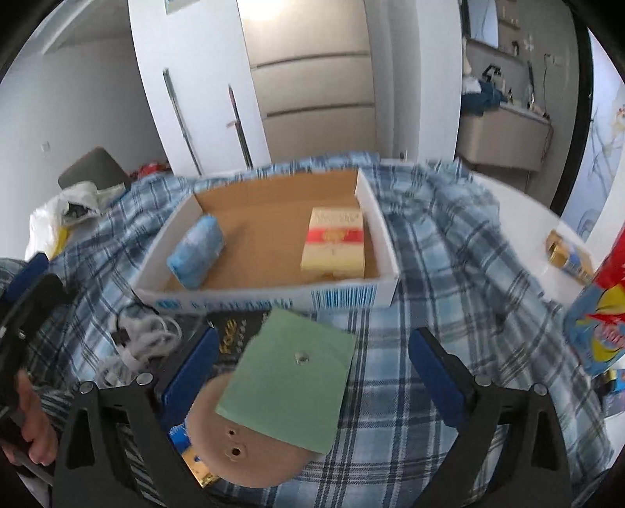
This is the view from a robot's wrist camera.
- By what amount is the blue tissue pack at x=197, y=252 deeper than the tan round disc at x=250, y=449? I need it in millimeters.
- 115 millimetres
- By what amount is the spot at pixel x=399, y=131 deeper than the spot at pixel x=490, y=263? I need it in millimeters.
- 1137 millimetres
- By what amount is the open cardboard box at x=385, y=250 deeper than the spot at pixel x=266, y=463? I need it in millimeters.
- 96 millimetres
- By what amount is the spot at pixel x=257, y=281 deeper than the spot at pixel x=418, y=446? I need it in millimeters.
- 120 millimetres
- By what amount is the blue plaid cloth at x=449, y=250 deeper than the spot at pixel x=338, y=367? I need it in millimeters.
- 65 millimetres
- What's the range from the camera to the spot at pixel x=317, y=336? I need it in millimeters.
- 174 millimetres
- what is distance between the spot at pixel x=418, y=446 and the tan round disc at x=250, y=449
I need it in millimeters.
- 109 millimetres
